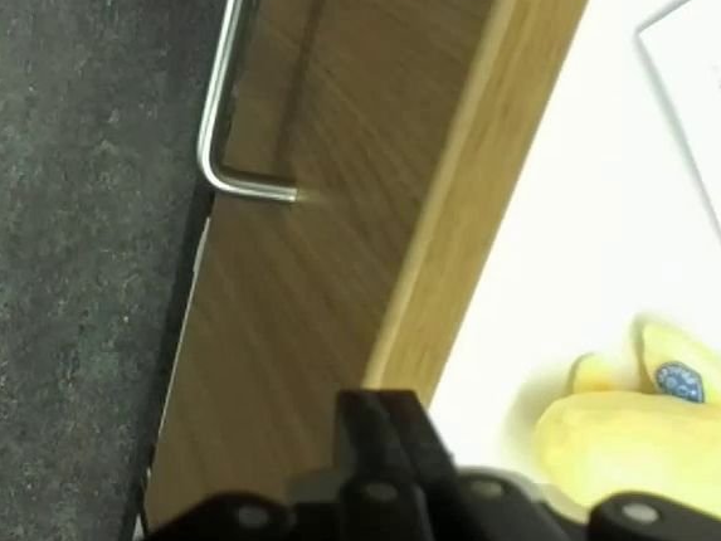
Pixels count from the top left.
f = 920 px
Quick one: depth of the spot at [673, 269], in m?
Estimated at 0.389 metres.

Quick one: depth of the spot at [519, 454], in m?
Estimated at 0.410 metres.

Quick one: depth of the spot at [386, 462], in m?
Estimated at 0.139 metres.

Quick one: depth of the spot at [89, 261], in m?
Estimated at 1.095 metres.

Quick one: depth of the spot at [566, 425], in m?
Estimated at 0.366 metres.

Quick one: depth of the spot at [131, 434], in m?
Estimated at 1.226 metres.

